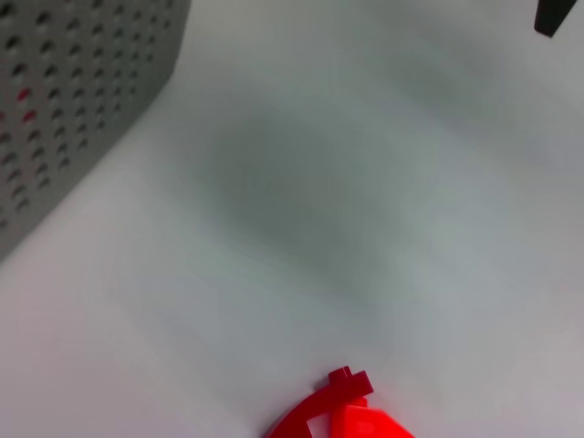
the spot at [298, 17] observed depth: 311 mm
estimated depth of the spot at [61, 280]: 216 mm
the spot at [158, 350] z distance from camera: 216 mm
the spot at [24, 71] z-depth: 140 mm
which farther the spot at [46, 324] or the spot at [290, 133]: the spot at [290, 133]
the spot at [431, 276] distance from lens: 266 mm
